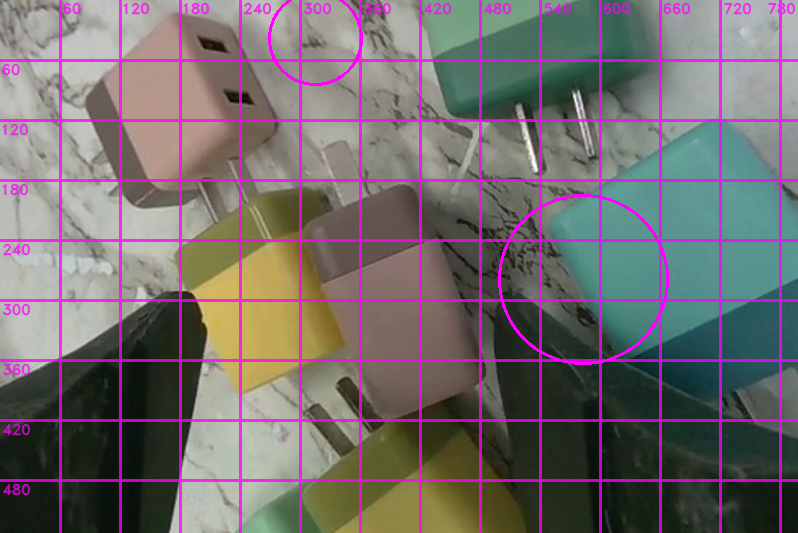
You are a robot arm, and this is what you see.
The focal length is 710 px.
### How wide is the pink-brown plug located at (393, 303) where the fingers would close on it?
3.0 centimeters

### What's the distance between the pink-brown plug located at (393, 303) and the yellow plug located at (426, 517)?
5.1 centimeters

